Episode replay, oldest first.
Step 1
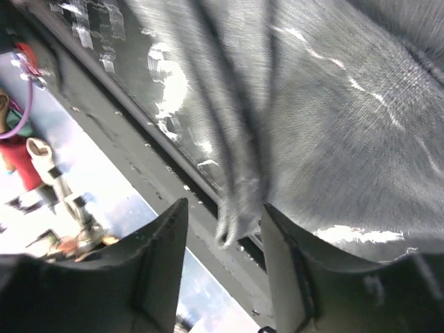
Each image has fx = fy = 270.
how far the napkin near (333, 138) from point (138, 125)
Approximately 215 mm
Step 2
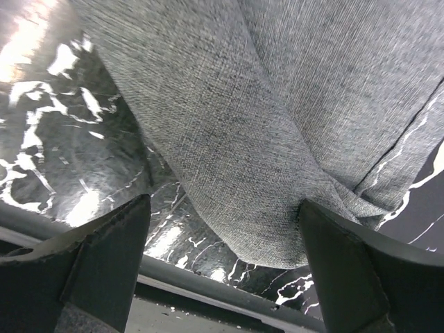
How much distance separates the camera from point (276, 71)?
Approximately 130 mm
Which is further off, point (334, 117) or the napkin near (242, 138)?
Point (334, 117)
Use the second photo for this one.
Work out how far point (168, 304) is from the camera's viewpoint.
Approximately 219 mm
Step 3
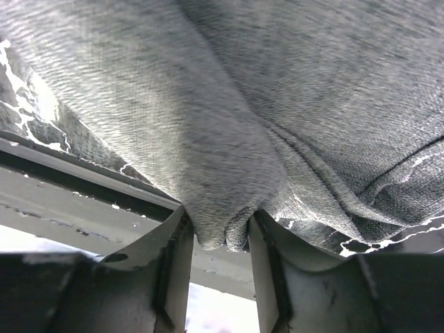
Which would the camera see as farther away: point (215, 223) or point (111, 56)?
Point (215, 223)
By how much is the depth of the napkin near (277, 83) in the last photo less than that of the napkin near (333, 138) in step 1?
43 mm
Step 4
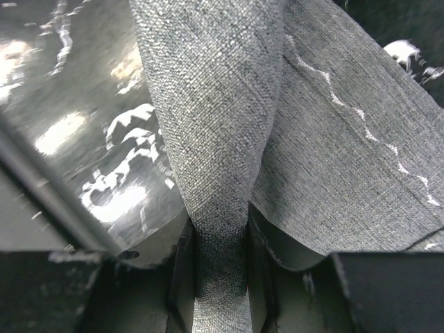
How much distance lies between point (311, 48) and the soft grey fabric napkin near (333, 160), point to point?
Approximately 55 mm
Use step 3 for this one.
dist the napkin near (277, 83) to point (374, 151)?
Approximately 51 mm
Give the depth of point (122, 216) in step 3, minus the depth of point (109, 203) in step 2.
50 mm
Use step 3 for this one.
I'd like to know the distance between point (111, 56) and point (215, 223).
Approximately 78 mm
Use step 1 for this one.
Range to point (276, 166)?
Approximately 161 mm
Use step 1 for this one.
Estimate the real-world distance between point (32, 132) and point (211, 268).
Approximately 566 mm
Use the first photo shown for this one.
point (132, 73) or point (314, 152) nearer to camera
Point (314, 152)
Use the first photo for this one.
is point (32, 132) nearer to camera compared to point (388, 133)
No
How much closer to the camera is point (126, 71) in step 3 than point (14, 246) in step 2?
89 mm
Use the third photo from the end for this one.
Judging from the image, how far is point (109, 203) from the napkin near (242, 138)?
Approximately 93 mm
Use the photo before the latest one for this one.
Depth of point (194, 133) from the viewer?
Approximately 97 mm
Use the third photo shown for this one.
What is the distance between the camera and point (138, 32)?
Approximately 75 mm
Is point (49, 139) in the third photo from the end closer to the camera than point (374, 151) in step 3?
No
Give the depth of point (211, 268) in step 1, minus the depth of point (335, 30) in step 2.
231 mm
